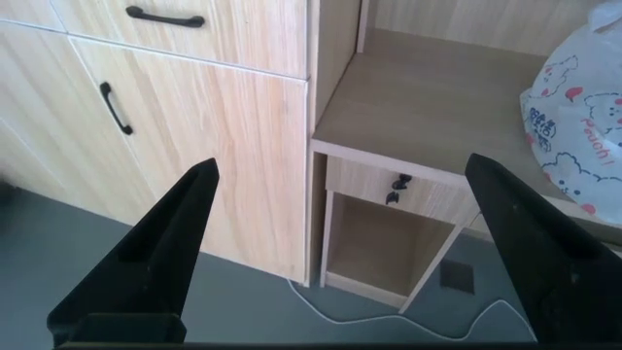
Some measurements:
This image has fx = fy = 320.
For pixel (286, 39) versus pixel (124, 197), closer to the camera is pixel (286, 39).
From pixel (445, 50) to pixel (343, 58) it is 0.276 m.
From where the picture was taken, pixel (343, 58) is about 0.623 m away.
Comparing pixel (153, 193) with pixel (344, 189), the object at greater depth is pixel (153, 193).
